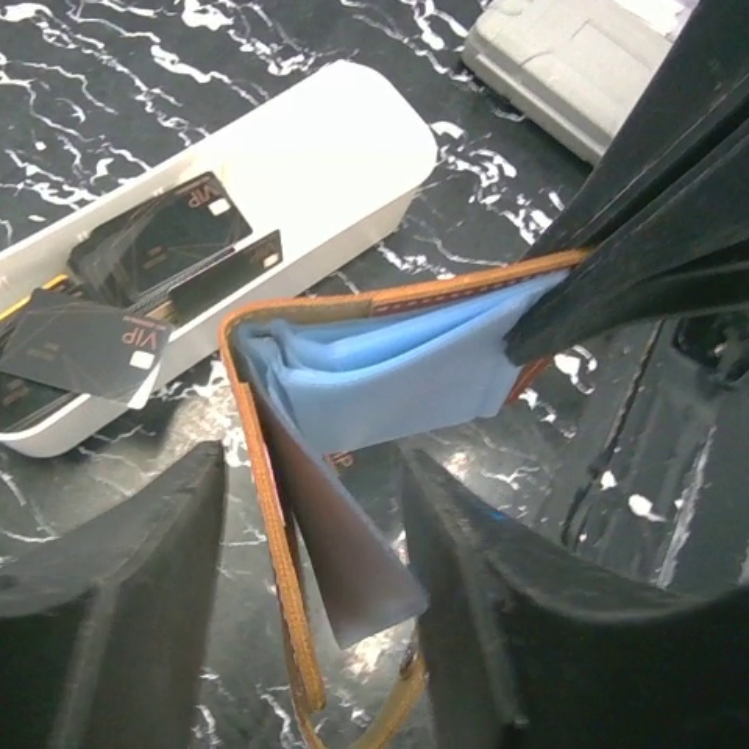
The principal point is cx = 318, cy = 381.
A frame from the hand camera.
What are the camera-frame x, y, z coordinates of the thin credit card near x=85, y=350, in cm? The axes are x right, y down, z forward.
(-13.0, -1.7, 37.6)

